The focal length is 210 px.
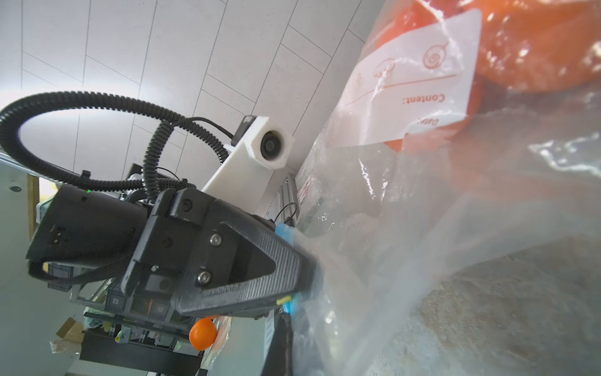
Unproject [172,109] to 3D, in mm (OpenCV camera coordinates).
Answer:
(-320, -210, 554)

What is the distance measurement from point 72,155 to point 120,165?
123 mm

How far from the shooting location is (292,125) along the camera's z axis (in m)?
0.585

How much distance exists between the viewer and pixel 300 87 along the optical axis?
0.544 meters

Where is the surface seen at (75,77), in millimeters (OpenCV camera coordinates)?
(-528, -266, 508)

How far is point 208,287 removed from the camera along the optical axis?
0.124 m

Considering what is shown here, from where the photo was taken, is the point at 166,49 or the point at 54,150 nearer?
the point at 166,49

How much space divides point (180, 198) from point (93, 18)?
0.613 meters

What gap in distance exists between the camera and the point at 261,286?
0.337 ft

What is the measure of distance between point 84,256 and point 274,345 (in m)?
0.167

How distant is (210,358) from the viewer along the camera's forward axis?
61.2cm

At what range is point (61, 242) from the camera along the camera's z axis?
0.143 m

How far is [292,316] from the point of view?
0.287 feet

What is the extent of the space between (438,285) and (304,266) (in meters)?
0.106

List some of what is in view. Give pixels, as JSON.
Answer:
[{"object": "oranges", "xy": [536, 49]}, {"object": "label", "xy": [413, 81]}]

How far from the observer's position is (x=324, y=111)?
0.572 m

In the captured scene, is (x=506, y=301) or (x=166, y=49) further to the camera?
(x=166, y=49)

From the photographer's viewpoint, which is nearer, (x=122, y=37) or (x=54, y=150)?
(x=122, y=37)
